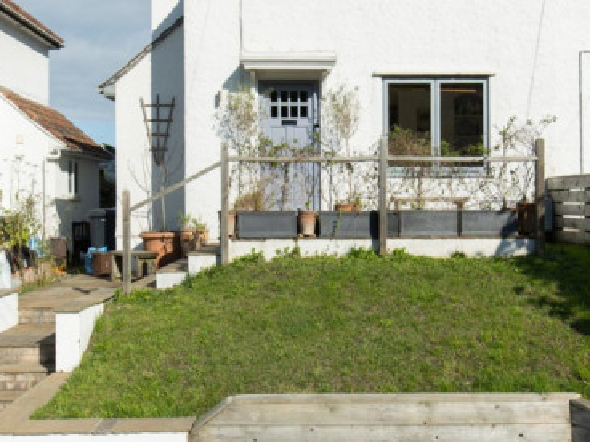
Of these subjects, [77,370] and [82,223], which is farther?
[82,223]

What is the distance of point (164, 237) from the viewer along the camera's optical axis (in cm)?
1178

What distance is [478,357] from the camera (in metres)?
6.18

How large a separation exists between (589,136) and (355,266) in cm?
559

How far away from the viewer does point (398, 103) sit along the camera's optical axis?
473 inches

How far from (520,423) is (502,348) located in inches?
44.1

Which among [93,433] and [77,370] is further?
[77,370]

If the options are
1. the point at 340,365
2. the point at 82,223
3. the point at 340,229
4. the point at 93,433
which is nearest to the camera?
the point at 93,433

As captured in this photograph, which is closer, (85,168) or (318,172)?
(318,172)

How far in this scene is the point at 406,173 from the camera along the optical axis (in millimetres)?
11311

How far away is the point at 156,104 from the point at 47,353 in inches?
302

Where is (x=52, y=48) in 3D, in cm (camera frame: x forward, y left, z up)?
(2040, 640, 467)

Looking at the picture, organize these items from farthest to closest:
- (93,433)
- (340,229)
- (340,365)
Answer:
(340,229), (340,365), (93,433)

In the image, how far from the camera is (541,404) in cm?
524

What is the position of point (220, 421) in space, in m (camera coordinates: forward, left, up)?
(5.44, 0.51, -1.47)

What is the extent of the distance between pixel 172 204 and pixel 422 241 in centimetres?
615

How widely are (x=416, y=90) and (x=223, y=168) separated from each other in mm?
4373

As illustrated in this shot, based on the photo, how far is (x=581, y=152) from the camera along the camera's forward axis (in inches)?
463

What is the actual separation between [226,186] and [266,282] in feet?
4.79

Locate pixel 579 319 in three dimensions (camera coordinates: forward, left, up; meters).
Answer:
(6.59, -2.72, -0.94)

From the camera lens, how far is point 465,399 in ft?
17.3

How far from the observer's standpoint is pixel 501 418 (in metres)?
5.24

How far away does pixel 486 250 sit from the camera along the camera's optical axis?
370 inches
